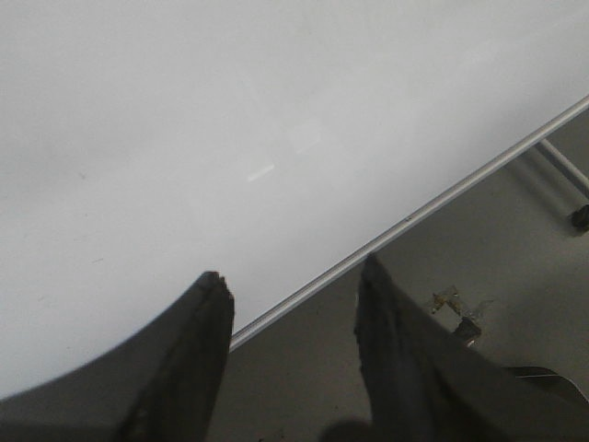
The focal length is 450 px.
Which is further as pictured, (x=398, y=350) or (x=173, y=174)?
(x=173, y=174)

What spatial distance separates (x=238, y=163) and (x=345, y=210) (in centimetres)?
12.8

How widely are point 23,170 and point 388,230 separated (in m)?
0.339

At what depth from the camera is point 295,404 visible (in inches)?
41.38

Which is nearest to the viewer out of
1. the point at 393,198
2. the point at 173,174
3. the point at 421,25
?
the point at 173,174

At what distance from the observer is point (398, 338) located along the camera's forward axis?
0.297 feet

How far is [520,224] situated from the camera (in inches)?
46.93

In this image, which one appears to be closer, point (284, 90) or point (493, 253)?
point (284, 90)

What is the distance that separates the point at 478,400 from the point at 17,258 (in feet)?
1.087

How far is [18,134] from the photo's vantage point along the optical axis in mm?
281

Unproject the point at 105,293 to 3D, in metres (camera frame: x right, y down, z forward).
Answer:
(-0.150, 0.073, 0.360)

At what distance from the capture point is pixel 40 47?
266 mm

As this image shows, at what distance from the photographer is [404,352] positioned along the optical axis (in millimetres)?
87

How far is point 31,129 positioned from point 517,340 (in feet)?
3.672

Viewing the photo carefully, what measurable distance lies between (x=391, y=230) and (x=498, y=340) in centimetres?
76.8

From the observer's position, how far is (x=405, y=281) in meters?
1.150

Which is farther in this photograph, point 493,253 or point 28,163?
point 493,253

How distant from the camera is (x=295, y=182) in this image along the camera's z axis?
1.299 ft

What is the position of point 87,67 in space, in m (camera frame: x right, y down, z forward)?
(-0.128, -0.082, 0.282)

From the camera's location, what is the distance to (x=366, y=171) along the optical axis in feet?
1.402

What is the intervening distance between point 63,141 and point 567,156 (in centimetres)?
130.3

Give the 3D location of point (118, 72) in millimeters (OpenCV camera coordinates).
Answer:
(-113, -82, 291)

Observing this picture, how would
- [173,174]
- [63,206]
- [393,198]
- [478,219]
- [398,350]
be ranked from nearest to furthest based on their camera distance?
1. [398,350]
2. [63,206]
3. [173,174]
4. [393,198]
5. [478,219]
